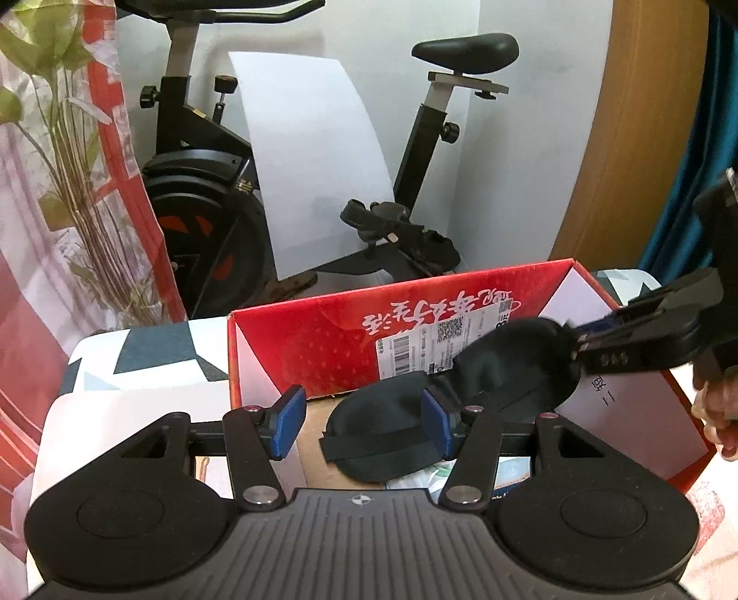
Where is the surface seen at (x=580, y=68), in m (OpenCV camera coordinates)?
(0.448, -0.503, 0.466)

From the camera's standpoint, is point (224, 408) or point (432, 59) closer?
point (224, 408)

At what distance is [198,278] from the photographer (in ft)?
2.706

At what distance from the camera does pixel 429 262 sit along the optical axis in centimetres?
111.9

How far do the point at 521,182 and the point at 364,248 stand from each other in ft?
1.491

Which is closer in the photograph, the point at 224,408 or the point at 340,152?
the point at 224,408

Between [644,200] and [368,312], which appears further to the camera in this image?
[644,200]

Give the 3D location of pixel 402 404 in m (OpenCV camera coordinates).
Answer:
(0.033, 0.076, 0.279)

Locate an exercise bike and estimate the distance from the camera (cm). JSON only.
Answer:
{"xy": [203, 199], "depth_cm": 69.3}

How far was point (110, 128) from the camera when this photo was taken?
39.7 centimetres

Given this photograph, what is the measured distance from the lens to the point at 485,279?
0.261m

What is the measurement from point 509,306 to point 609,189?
0.498 metres

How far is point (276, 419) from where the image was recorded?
10.0 cm

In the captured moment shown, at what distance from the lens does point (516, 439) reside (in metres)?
0.088

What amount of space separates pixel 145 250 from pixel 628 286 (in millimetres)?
888

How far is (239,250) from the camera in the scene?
0.813 metres

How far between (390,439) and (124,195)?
0.576 m

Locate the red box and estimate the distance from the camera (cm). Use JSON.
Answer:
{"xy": [323, 342], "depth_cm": 25.4}

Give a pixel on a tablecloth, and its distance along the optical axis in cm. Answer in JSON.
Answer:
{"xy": [157, 350], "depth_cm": 34.7}

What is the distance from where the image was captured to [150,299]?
0.565m

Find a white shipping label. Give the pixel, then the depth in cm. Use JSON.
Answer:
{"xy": [415, 346], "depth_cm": 28.8}
